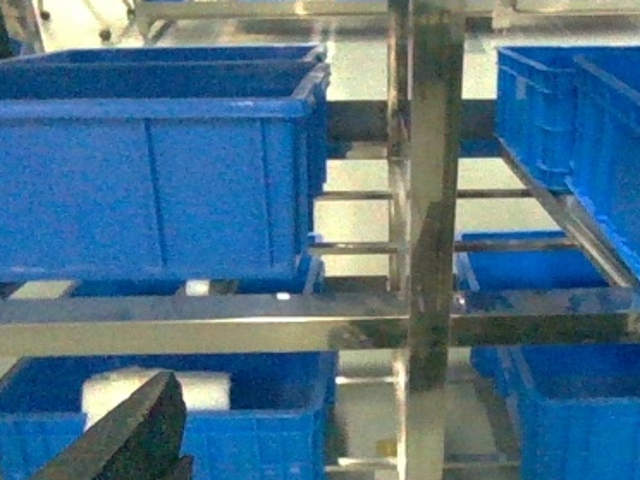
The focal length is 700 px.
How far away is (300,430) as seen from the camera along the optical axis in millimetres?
885

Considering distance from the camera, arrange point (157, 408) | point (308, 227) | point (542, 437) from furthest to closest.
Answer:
point (542, 437), point (308, 227), point (157, 408)

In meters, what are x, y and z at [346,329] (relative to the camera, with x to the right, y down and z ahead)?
(0.025, 0.081, 0.634)

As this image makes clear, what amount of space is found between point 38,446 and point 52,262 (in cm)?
34.3

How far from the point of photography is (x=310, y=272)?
75.9 cm

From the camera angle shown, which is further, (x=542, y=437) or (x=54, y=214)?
(x=542, y=437)

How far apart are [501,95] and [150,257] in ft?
2.457

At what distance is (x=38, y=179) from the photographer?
2.154 ft

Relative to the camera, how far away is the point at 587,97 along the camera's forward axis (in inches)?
30.34

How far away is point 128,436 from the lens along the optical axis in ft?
0.294

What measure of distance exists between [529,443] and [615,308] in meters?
0.384

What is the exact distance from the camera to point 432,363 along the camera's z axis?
0.650 meters

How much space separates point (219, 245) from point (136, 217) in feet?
0.256

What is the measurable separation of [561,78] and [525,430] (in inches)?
18.87

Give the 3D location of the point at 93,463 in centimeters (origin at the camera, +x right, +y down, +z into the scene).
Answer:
(-2.6, 2.6, 8.5)

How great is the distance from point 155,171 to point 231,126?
0.082m

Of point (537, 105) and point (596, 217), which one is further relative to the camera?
point (537, 105)

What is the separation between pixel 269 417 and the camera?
2.881 feet

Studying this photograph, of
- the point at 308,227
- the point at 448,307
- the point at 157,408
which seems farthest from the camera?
the point at 308,227

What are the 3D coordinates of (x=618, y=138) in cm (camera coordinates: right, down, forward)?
(30.9, -10.5, 68.6)

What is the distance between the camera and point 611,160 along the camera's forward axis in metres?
0.709

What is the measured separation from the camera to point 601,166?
729mm

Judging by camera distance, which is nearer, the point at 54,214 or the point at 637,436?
the point at 54,214
